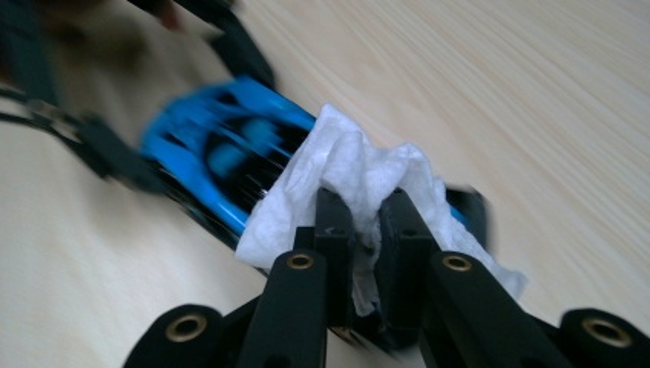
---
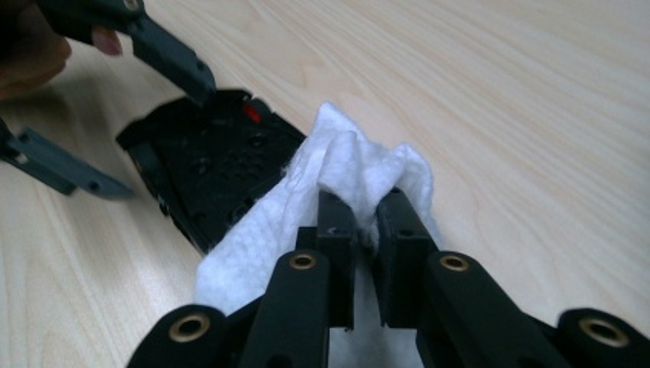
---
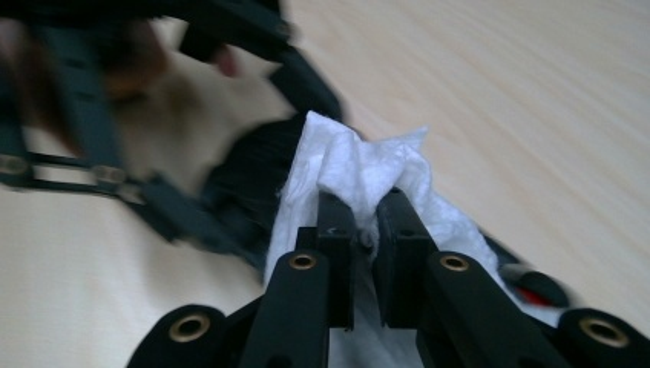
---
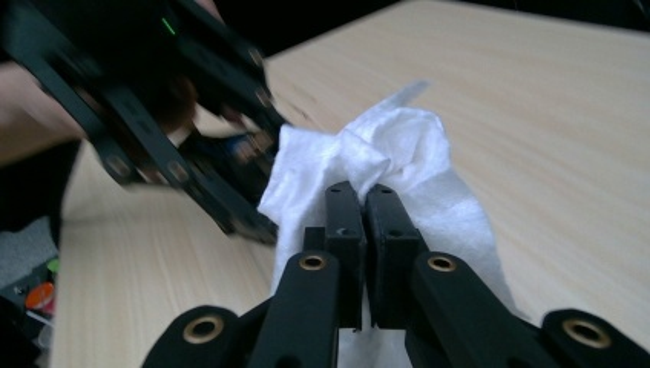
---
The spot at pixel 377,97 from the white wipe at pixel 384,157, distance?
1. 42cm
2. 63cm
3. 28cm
3
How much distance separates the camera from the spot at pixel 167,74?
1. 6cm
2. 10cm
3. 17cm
3
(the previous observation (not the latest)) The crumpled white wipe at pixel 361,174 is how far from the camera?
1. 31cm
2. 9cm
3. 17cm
2
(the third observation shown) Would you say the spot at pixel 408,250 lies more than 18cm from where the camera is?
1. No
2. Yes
1
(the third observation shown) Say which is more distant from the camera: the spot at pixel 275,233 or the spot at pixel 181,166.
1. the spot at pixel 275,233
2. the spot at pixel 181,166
2
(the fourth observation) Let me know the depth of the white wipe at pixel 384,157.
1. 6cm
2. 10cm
2
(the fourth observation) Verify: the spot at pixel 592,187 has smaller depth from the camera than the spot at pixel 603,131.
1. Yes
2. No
1
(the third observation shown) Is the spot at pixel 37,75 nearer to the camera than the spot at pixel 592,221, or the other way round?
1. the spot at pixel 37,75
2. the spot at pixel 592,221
1
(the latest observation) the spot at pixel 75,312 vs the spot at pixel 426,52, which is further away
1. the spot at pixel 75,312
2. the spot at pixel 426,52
2
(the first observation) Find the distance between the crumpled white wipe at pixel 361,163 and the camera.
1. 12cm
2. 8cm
2
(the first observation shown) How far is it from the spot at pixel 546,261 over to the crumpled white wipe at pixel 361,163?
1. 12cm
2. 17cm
1
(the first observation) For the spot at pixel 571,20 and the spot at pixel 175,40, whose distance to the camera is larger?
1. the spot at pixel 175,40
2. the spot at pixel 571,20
2
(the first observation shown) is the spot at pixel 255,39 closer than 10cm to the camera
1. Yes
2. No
2
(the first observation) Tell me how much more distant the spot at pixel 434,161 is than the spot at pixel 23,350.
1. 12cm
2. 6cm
2
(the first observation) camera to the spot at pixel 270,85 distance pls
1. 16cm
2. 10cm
1
